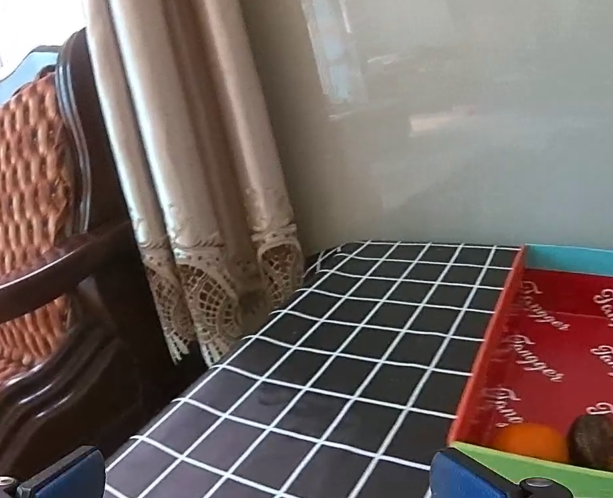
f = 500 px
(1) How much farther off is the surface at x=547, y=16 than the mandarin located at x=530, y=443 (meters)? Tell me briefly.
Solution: 0.244 metres farther.
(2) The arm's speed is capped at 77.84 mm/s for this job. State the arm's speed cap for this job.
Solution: 77.84 mm/s
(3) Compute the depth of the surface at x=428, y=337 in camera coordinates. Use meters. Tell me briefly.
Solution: Somewhere near 0.376 metres.
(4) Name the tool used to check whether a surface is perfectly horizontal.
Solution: A spirit level
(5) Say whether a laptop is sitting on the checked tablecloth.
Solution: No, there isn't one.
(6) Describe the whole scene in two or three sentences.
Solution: A table covered with a black cloth with a white grid stands against a shiny, pale wall. An open box with a red interior sits on the right of the table, holding an orange round fruit and a dark brown item. On the left are a beige curtain with a lacy hem and a dark wooden chair with a woven-looking orange-brown back.
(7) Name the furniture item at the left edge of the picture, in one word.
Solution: Chair
